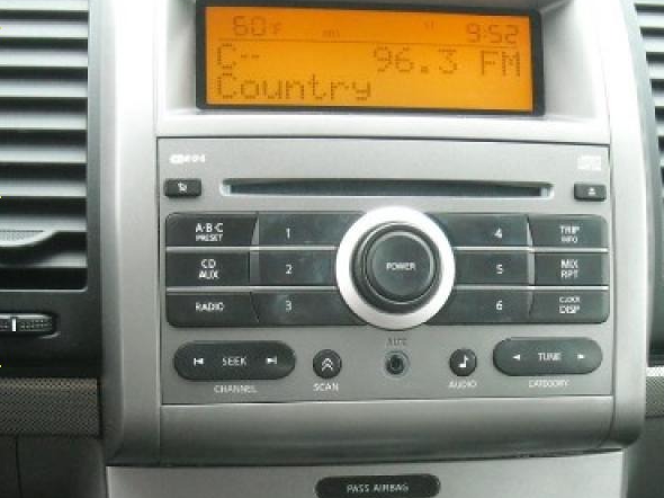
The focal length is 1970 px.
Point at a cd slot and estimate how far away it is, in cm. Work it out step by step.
Pixel: (385, 188)
Endpoints: (224, 185), (550, 190)
Size in pixels = √((550 − 224)² + (190 − 185)²) = 326 px
Real size ≈ 12.5 cm
Distance = focal length × real size / size in pixels = 1970 × 12.5 / 326 = 75.5 cm
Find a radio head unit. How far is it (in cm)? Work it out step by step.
Pixel: (385, 270)
Endpoints: (160, 270), (613, 270)
Size in pixels = 613 − 160 = 453 px
Real size ≈ 17.3 cm
Distance = focal length × real size / size in pixels = 1970 × 17.3 / 453 = 75.2 cm
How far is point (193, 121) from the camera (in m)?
0.745
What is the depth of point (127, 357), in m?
0.748
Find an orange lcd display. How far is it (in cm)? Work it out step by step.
Pixel: (368, 60)
Endpoints: (204, 53), (536, 64)
Size in pixels = √((536 − 204)² + (64 − 53)²) = 332 px
Real size ≈ 12.9 cm
Distance = focal length × real size / size in pixels = 1970 × 12.9 / 332 = 76.5 cm
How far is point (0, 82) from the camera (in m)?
0.813
